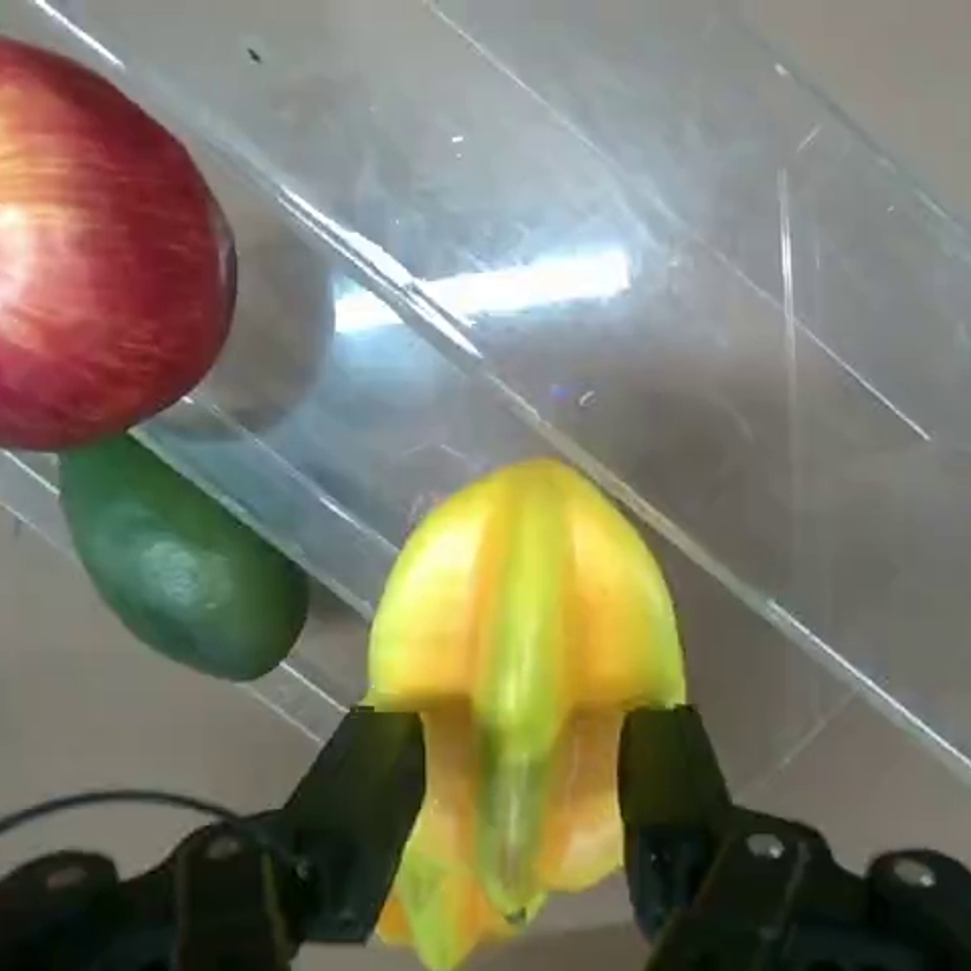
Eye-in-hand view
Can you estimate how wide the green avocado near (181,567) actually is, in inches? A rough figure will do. That'd be about 2 in.
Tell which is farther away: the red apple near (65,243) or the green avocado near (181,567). I think the green avocado.
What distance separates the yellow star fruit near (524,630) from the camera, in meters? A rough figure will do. Depth: 0.15 m.
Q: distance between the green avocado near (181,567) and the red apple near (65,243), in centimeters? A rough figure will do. I'd say 11 cm.
